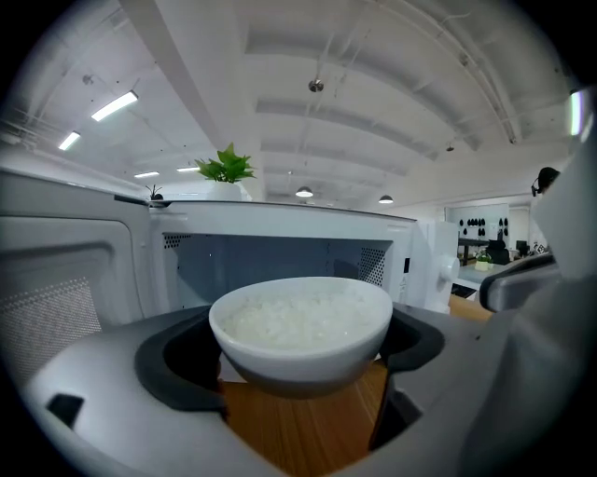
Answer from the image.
true distance the spot at 203,155 to the small green plant at 226,166:
4.6 metres.
measured depth of the spot at 242,247:
0.4 metres.
the microwave at 280,252 / the spot at 273,158 distance:
4.5 metres.
distance between the spot at 285,226 and the spot at 326,174:
5.2 metres.
camera depth of the small green plant at 226,166:
0.2 metres.
depth reading for the microwave at 280,252:
0.4 metres.
camera range to the spot at 409,179:
4.3 metres.
more distant: the spot at 285,226 or the spot at 273,158:
The spot at 273,158.
